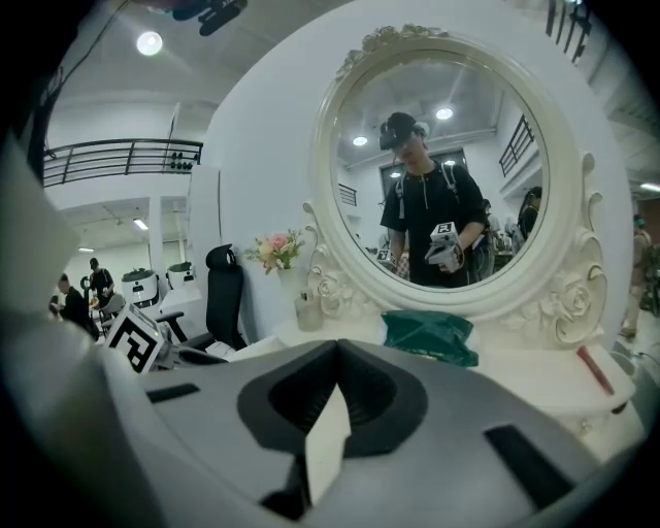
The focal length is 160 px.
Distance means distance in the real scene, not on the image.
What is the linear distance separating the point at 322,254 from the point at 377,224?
6.06 inches

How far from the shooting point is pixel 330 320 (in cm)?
39.0

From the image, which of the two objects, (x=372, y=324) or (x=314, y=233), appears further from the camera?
(x=314, y=233)

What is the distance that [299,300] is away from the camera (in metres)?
0.372

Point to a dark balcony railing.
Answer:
[114,156]

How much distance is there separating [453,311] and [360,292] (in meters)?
0.189

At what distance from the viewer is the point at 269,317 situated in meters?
0.721

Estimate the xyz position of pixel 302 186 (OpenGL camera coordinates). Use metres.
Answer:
(-0.093, 0.224, -0.426)

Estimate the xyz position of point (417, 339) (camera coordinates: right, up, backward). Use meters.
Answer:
(0.119, -0.112, -0.193)

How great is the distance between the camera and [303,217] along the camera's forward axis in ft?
1.388

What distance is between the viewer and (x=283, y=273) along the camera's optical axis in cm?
46.9

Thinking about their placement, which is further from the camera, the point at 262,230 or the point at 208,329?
the point at 208,329

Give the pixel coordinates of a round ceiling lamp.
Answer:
(150, 44)

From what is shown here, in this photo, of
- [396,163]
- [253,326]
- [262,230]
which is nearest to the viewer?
[396,163]

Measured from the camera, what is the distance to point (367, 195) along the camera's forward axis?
0.338 meters

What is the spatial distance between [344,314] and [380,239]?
0.200m

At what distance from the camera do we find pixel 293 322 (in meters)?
0.416

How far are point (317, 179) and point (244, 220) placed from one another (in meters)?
0.582

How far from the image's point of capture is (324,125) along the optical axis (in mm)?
326
